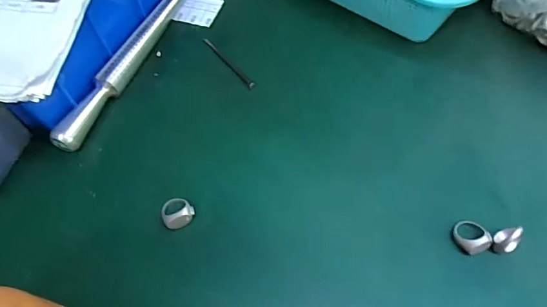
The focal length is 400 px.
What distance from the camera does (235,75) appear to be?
0.35 metres

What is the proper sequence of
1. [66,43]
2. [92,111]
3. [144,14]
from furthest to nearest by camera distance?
[144,14] → [92,111] → [66,43]

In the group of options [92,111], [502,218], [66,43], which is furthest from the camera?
[92,111]

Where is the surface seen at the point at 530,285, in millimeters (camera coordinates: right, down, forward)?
(164, 84, 258)

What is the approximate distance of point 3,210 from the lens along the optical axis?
30.2 cm

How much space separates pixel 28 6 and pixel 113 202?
0.15m

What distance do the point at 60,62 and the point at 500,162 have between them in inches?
12.15

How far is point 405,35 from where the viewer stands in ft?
1.18

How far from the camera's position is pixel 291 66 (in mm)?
356

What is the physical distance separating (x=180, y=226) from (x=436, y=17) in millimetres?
262

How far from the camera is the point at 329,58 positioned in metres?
0.36

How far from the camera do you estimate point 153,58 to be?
14.44 inches

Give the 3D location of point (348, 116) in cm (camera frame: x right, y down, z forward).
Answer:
(6.1, -3.0, 32.6)

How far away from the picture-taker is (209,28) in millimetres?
386

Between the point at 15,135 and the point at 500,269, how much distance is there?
0.36 metres

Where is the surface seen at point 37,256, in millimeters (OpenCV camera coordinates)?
(-166, 73, 285)

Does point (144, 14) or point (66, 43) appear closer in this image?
point (66, 43)

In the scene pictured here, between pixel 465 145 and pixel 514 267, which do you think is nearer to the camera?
pixel 514 267

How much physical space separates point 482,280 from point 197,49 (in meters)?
0.29

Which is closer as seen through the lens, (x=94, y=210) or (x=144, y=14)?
(x=94, y=210)

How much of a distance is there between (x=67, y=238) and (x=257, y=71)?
200 millimetres

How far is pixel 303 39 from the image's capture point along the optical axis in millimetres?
375

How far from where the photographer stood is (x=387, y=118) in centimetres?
32.3
